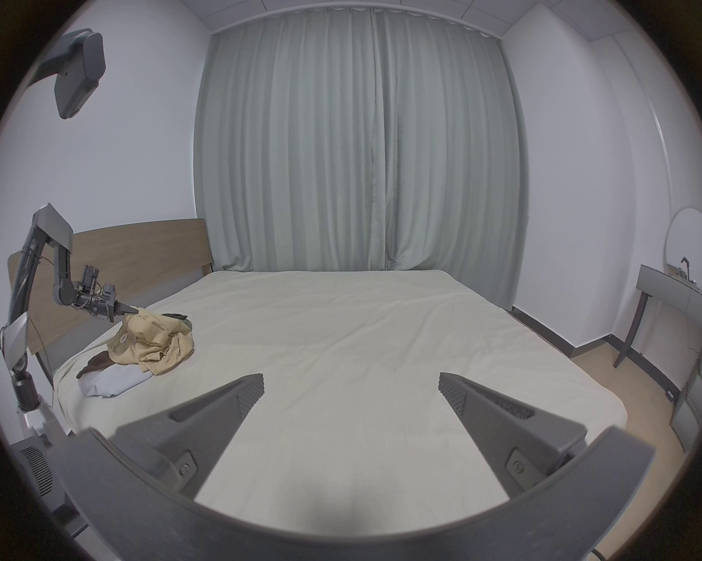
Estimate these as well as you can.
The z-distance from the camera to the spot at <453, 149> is 1152 mm.
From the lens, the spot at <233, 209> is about 1323 mm away.
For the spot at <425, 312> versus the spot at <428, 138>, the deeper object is the spot at <428, 138>.
